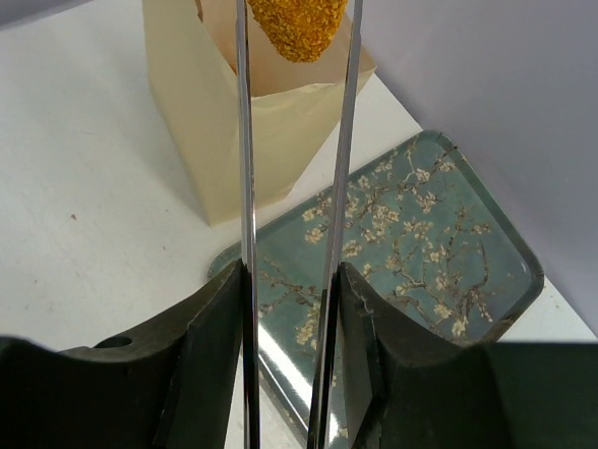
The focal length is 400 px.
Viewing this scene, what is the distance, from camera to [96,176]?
18.96 inches

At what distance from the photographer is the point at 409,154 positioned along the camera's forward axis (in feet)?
2.02

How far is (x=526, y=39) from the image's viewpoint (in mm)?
463

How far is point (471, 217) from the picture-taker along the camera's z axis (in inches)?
24.05

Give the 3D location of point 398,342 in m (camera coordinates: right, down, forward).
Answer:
(0.019, 0.023, 0.076)

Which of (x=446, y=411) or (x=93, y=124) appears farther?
(x=93, y=124)

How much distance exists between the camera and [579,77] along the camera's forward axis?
0.45 meters

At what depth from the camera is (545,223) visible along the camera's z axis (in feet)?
1.92

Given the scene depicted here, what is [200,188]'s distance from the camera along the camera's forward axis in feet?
1.53

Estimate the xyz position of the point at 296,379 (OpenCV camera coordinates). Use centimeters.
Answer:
(-0.3, 18.3, 47.1)

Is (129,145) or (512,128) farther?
(512,128)

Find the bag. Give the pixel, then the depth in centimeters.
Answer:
[286,138], 33.6 centimeters

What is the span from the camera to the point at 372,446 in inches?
2.92

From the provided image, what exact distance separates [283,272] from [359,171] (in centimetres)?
18.9

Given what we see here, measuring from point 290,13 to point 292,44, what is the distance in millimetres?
24

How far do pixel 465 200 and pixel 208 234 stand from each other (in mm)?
395

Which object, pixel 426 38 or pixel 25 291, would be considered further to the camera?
pixel 426 38

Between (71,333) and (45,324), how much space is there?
0.092 ft

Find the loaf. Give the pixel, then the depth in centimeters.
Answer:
(298, 11), 21.8 centimeters
